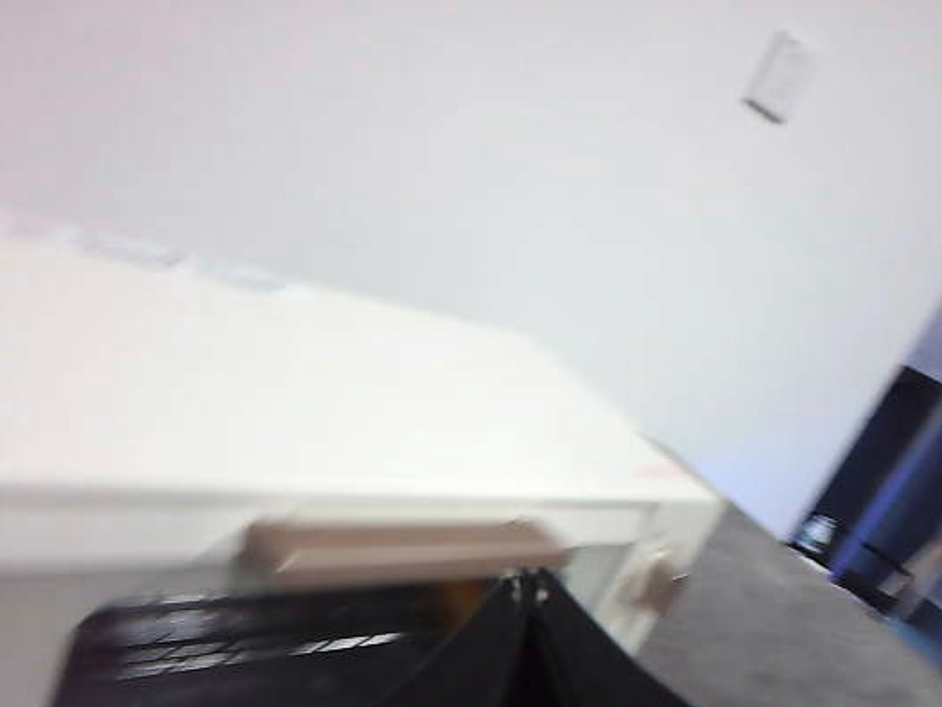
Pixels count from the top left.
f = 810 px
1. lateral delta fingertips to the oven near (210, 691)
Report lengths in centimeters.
Left 16.2 cm
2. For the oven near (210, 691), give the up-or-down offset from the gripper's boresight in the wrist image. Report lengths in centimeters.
Down 19.9 cm
